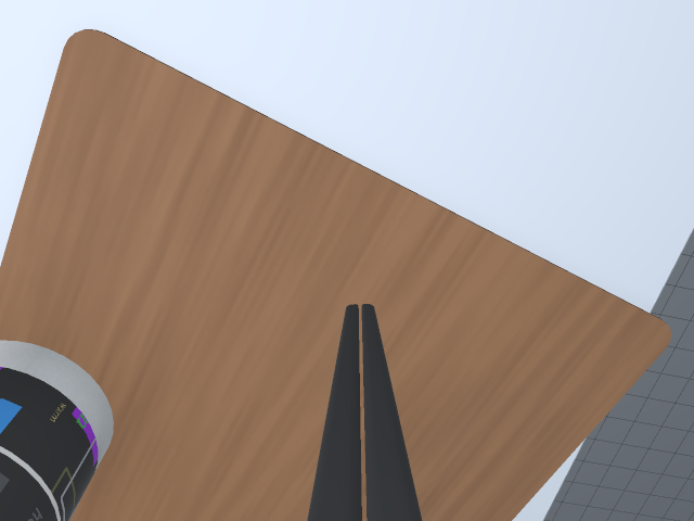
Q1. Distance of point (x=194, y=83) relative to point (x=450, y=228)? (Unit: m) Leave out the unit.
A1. 0.09

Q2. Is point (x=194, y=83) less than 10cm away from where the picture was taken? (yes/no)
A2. No.

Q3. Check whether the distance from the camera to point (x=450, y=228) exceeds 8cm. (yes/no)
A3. Yes.

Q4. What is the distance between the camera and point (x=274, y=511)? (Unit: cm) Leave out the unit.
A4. 23

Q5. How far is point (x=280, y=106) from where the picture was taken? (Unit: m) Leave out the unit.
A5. 0.16

